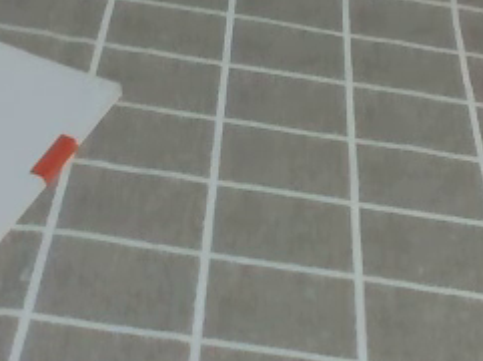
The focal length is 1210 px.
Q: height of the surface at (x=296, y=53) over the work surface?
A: 0.0 centimeters
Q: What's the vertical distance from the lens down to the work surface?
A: 23.5 centimeters
